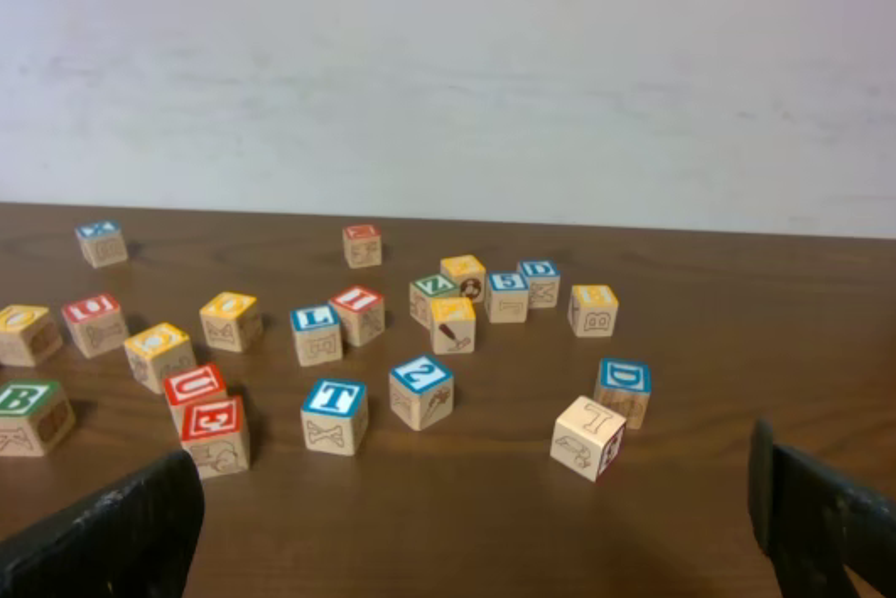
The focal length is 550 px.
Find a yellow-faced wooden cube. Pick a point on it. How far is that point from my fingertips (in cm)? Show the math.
Where the fingertips would meet: pixel (469, 503), depth ≈ 9.5 cm
Yellow-faced wooden cube: pixel (159, 348), depth ≈ 34.5 cm
Ahead = object depth - fingertip depth = 34.5 - 9.5 = 25.0 cm
Right of the fingertips ≈ -19.7 cm
Down from the fingertips ≈ -0.5 cm
Straight-line distance = sqrt(ahead^2 + right^2 + down^2) = sqrt(25.0^2 + (-19.7)^2 + (-0.5)^2) = 31.8 cm
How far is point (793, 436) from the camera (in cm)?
35.1
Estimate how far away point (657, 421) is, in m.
0.357
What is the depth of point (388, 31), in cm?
52.7
